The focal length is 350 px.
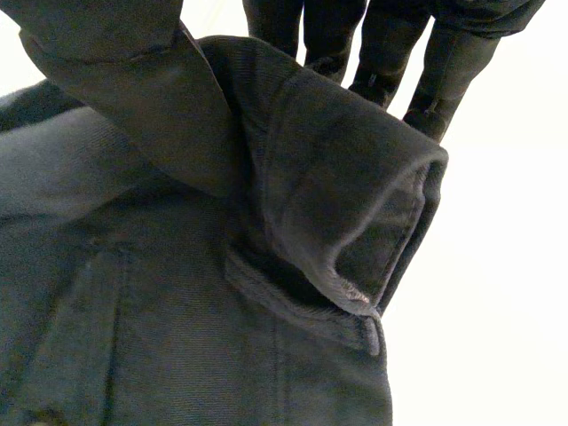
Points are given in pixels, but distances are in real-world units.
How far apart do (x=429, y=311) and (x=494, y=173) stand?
0.964 ft

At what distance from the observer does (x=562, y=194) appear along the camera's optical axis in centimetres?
60.9

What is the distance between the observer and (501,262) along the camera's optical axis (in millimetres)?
642

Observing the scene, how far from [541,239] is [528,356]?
212mm

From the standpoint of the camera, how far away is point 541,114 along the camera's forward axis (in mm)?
624

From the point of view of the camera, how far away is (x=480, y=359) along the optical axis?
2.139 ft

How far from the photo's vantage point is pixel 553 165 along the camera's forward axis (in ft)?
2.02

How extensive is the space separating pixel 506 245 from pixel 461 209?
3.89 inches

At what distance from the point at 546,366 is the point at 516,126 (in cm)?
43.2

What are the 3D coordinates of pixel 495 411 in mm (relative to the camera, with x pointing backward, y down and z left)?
(-640, 372, -397)

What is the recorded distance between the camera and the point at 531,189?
24.69 inches

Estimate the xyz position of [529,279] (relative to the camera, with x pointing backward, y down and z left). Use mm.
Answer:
(-625, 124, -448)

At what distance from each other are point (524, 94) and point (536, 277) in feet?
1.09

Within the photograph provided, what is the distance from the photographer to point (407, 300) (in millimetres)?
706

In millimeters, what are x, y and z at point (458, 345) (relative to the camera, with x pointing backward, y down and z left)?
(-667, 261, -341)

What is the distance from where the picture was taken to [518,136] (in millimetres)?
636

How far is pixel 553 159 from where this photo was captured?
2.017ft

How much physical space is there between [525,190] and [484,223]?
0.09 meters
